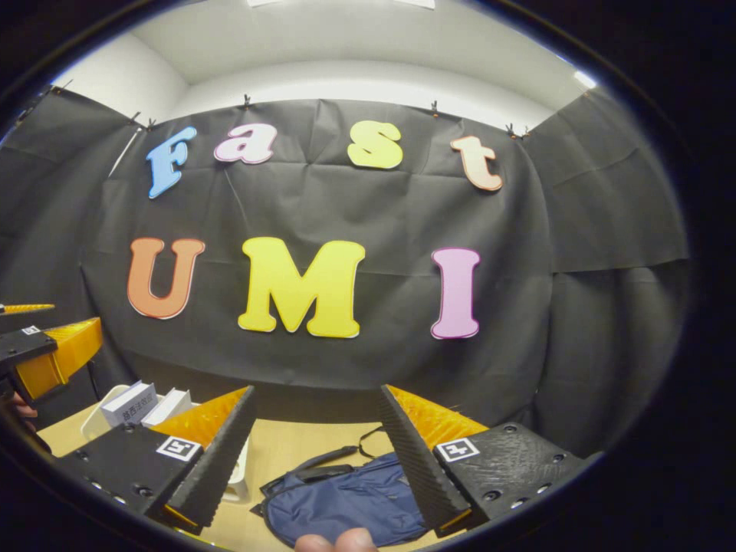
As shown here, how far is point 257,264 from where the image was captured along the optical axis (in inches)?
26.61

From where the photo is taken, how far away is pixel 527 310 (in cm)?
77.7

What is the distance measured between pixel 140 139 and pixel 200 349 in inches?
40.31

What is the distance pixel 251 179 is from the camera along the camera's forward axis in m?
0.698

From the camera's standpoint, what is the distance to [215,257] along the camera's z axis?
26.03 inches

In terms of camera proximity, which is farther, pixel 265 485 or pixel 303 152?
pixel 303 152

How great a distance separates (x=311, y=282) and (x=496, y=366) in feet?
2.272

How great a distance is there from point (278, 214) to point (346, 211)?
7.99 inches

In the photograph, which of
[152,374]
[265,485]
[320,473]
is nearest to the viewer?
[265,485]

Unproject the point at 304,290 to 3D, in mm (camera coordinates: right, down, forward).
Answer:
(-175, 45, 688)

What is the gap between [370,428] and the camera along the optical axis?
0.719 m

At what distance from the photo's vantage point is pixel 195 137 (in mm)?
668

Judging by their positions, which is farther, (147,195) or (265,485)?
(147,195)

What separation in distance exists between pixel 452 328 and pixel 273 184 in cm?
74.1

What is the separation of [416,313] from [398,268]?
154 millimetres

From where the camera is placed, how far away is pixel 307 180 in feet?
2.392

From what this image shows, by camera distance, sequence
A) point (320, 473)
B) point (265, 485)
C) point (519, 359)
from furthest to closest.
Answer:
point (519, 359) > point (320, 473) > point (265, 485)

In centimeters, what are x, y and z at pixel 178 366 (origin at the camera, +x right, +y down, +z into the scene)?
(-58.5, 31.5, 57.8)

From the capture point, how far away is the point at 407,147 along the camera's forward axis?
0.795 meters

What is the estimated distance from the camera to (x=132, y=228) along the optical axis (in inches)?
22.07

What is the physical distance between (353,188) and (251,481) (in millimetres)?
963

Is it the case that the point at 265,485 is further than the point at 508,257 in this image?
No

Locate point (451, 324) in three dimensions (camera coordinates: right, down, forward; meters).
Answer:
(0.260, 0.157, 0.726)
